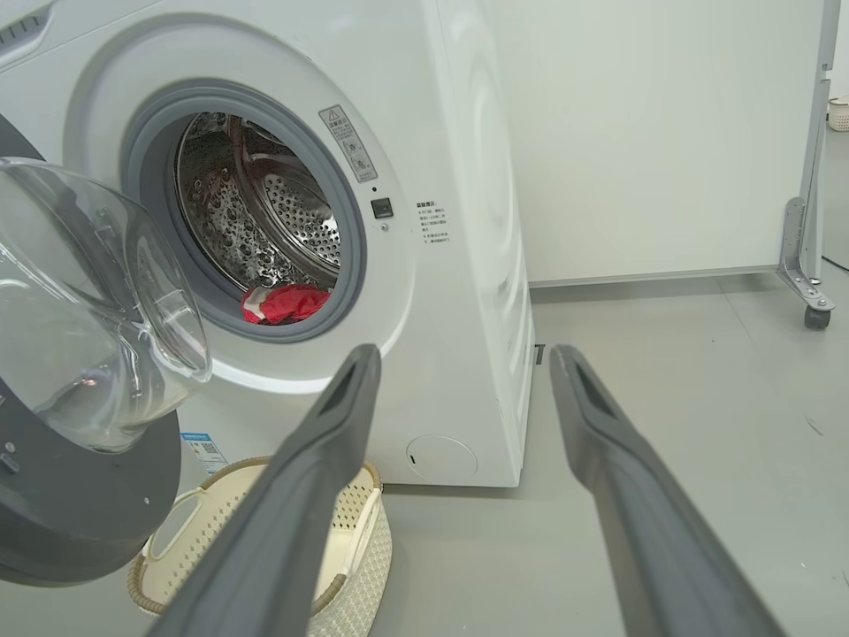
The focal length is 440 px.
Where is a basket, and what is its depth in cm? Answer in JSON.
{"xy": [210, 498], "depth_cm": 58.4}
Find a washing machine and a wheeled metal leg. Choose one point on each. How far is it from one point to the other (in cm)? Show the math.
Washing machine: pixel (293, 125), depth ~ 42.1 cm
Wheeled metal leg: pixel (815, 317), depth ~ 80.6 cm
Gap in the image plane ~ 87.2 cm
Depth gap = 80.6 - 42.1 = 38.5 cm
Straight-line distance = sqrt(gap in the image plane**2 + depth gap**2) = sqrt(87.2**2 + 38.5**2) = 95.3 cm
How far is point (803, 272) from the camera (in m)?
0.892
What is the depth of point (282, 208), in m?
0.709
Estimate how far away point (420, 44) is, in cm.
35.3
